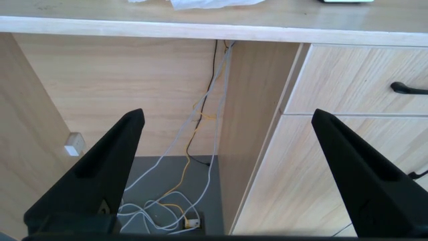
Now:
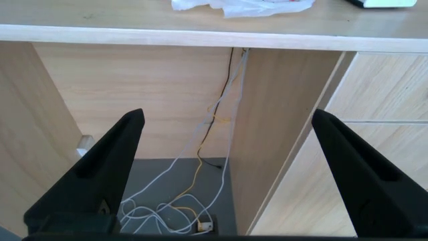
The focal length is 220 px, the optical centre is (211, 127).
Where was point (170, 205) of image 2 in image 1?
[158, 202]
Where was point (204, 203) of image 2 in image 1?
[192, 200]
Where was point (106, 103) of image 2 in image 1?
[93, 100]
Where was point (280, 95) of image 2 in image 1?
[255, 90]
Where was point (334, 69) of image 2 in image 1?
[293, 62]
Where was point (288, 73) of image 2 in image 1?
[260, 68]
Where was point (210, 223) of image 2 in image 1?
[197, 220]
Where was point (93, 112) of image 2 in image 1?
[80, 109]
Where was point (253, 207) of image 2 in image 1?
[235, 203]
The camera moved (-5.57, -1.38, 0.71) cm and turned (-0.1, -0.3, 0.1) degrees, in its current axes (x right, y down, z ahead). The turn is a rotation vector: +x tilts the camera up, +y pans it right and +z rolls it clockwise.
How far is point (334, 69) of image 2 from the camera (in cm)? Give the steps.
Match in image 1: (293, 62)
Lens distortion: small
With the camera's turn undone = (293, 62) rotated by (0.1, 0.3, -0.1) degrees = (294, 61)
Shift in x = 294 − 334 = -40 px
Pixels from centre = 294 − 211 = 83 px
Depth = (focal length × move right − pixels from centre × move ahead) ÷ shift = (220 × (-5.57) − 83 × 0.71) ÷ (-40) = (-1225.4 − 58.93) ÷ (-40) = -1284.33 ÷ (-40) = 32.1 cm
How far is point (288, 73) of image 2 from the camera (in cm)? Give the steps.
Match in image 1: (260, 68)
Lens distortion: small
With the camera's turn undone = (260, 68) rotated by (0.1, 0.3, -0.1) degrees = (261, 67)
Shift in x = 261 − 288 = -27 px
Pixels from centre = 261 − 211 = 50 px
Depth = (focal length × move right − pixels from centre × move ahead) ÷ shift = (220 × (-5.57) − 50 × 0.71) ÷ (-27) = (-1225.4 − 35.5) ÷ (-27) = -1260.9 ÷ (-27) = 46.7 cm
